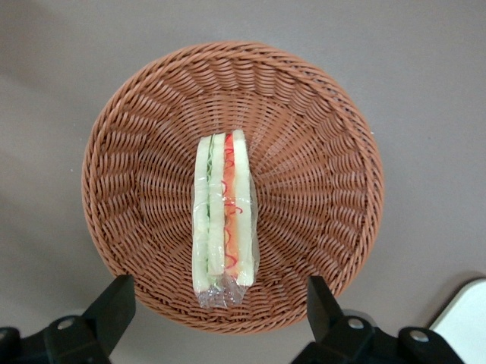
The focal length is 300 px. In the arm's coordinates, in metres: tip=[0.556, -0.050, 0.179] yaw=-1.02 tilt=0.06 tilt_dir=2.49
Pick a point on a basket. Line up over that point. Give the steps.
Basket: at (316, 164)
Going straight down, the gripper lands at: (234, 234)
Gap right in the picture ~ 0.081 m
Gap up in the picture ~ 0.045 m
Picture right, in the arm's axes = (cos(yaw), sin(yaw)) = (cos(-1.02), sin(-1.02)) = (0.523, -0.852)
Picture up, in the arm's axes = (-sin(yaw), cos(yaw)) = (0.852, 0.523)
Move = gap right * picture right + gap up * picture up = 0.081 * (0.523, -0.852) + 0.045 * (0.852, 0.523) = (0.081, -0.045) m
New position = tip + move = (0.556, -0.050) + (0.081, -0.045) = (0.637, -0.095) m
Distance to move = sqrt(0.081**2 + (-0.045)**2) = 0.093 m
Lined up before the move (within 0.02 m)? 0.093 >= 0.02, so no
